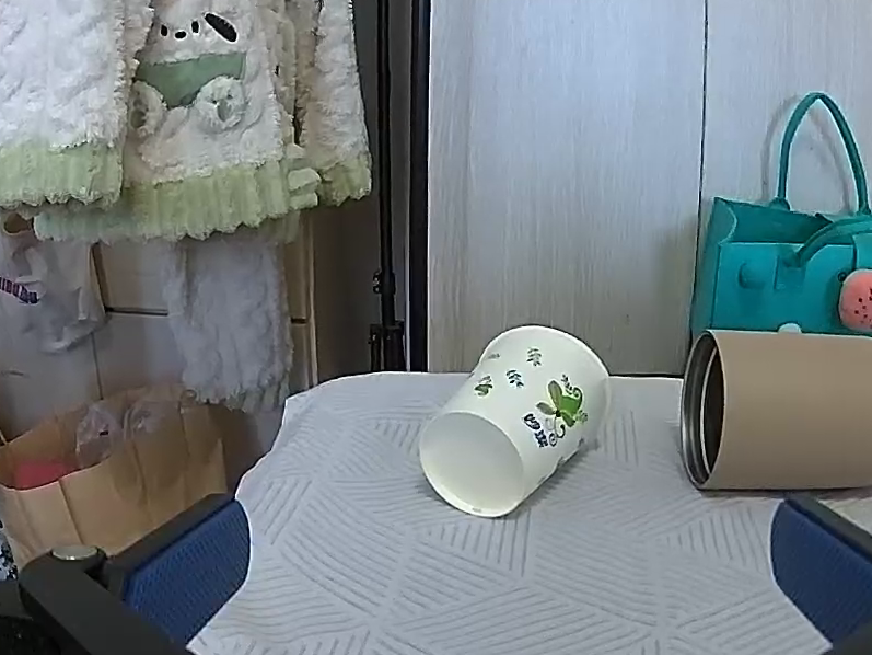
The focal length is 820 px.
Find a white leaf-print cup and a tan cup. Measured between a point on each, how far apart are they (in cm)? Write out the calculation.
White leaf-print cup: pixel (515, 421), depth: about 33.5 cm
Tan cup: pixel (798, 413), depth: about 34.1 cm
Difference across the image: about 12.4 cm
Depth difference = 34.1 - 33.5 = 0.6 cm
Distance = sqrt(difference across the image^2 + depth difference^2) = sqrt(12.4^2 + 0.6^2) = 12.4 cm
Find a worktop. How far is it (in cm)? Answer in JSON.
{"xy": [491, 621], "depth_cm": 27.3}
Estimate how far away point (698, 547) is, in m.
0.321
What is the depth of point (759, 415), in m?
0.339
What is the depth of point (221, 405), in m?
1.043
